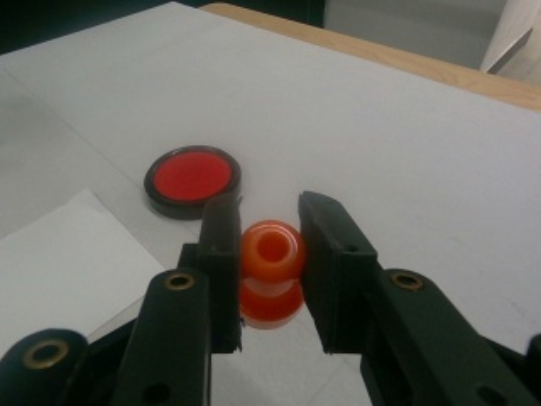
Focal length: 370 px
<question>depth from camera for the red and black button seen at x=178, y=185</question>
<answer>25.7cm</answer>
